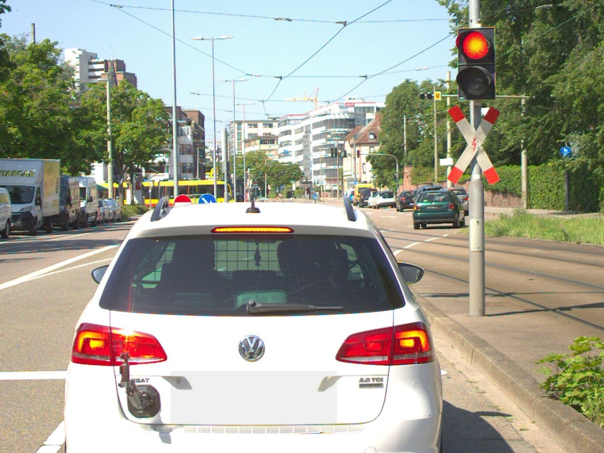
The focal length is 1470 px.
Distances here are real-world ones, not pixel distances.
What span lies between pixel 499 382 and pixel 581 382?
6.84 feet

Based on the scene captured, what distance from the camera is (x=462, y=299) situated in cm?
1781

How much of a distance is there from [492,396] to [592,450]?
8.91 feet

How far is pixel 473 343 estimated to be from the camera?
13340mm

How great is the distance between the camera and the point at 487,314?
50.4 ft

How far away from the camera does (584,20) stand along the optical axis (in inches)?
2311

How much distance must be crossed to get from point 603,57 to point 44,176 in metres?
23.0

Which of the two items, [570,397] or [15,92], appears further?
[15,92]

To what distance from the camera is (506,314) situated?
1590cm

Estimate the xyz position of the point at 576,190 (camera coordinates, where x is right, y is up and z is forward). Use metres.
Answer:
(13.41, 1.76, 72.10)

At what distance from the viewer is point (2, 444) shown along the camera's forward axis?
894cm

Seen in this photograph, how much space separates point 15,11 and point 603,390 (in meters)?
50.9

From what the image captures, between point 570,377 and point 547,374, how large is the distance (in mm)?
1430

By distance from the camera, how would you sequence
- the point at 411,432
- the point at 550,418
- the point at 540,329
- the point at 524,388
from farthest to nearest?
1. the point at 540,329
2. the point at 524,388
3. the point at 550,418
4. the point at 411,432

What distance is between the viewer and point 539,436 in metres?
9.33

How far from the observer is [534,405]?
10009mm

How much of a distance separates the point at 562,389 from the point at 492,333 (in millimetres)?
4355

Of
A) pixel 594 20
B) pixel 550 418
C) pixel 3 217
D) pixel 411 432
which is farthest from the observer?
pixel 594 20

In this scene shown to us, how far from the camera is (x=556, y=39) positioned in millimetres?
60245

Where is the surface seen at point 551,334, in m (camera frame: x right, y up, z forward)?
(2.34, -1.01, 13.83)

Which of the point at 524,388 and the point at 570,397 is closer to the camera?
the point at 570,397

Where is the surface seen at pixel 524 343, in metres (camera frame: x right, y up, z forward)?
(1.96, -1.03, 13.03)

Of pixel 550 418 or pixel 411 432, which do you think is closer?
pixel 411 432
